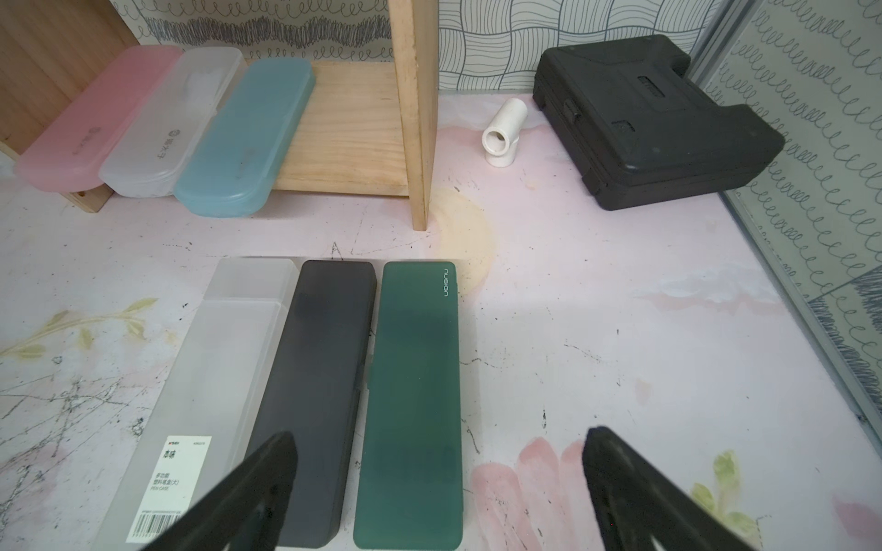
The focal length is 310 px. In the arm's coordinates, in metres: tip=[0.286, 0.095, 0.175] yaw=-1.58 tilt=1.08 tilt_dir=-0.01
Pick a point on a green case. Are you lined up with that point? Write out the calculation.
Green case: pixel (409, 509)
Going straight down, the gripper lands at: (439, 477)
Error right in the picture ≈ -0.019 m
Error up in the picture ≈ -0.016 m
Picture right, in the arm's axes = (cos(yaw), sin(yaw)) = (cos(-1.58), sin(-1.58)) = (-0.009, -1.000)
Picture up, in the arm's axes = (-sin(yaw), cos(yaw)) = (1.000, -0.009)
Move = error right × picture right + error up × picture up = -0.019 × (-0.009, -1.000) + (-0.016) × (1.000, -0.009) = (-0.016, 0.019) m
New position = tip + move = (0.286, 0.095) + (-0.016, 0.019) = (0.270, 0.114) m
Distance to move = √((-0.016)² + 0.019²) = 0.025 m
Lined up (within 0.02 m)? 0.025 ≥ 0.02, so no
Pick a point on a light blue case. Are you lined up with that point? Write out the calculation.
Light blue case: pixel (224, 184)
Going straight down, the gripper lands at: (439, 477)
Error right in the picture ≈ -0.184 m
Error up in the picture ≈ 0.193 m
Picture right, in the arm's axes = (cos(yaw), sin(yaw)) = (cos(-1.58), sin(-1.58)) = (-0.009, -1.000)
Picture up, in the arm's axes = (-sin(yaw), cos(yaw)) = (1.000, -0.009)
Move = error right × picture right + error up × picture up = -0.184 × (-0.009, -1.000) + 0.193 × (1.000, -0.009) = (0.195, 0.182) m
New position = tip + move = (0.286, 0.095) + (0.195, 0.182) = (0.481, 0.277) m
Distance to move = √(0.195² + 0.182²) = 0.267 m
Lined up (within 0.02 m)? 0.267 ≥ 0.02, so no
